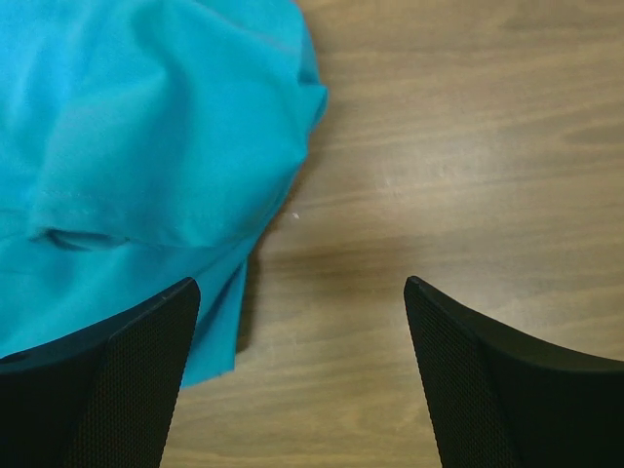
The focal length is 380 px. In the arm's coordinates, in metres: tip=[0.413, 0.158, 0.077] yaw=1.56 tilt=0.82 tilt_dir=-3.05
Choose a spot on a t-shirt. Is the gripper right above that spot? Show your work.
T-shirt: pixel (146, 126)
Spot straight below the gripper: (315, 266)
Offset right in the image ≈ -0.064 m
Offset up in the image ≈ 0.064 m
Image right, in the arm's axes = (cos(yaw), sin(yaw)) = (cos(1.56), sin(1.56)) = (0.011, 1.000)
Image up, in the arm's axes = (-sin(yaw), cos(yaw)) = (-1.000, 0.011)
Move = offset right × image right + offset up × image up = -0.064 × (0.011, 1.000) + 0.064 × (-1.000, 0.011) = (-0.065, -0.063) m
Goal = tip + move = (0.413, 0.158) + (-0.065, -0.063) = (0.348, 0.095) m
Length of the move = √((-0.065)² + (-0.063)²) = 0.091 m
Lined up (within 0.02 m)? 0.091 ≥ 0.02, so no
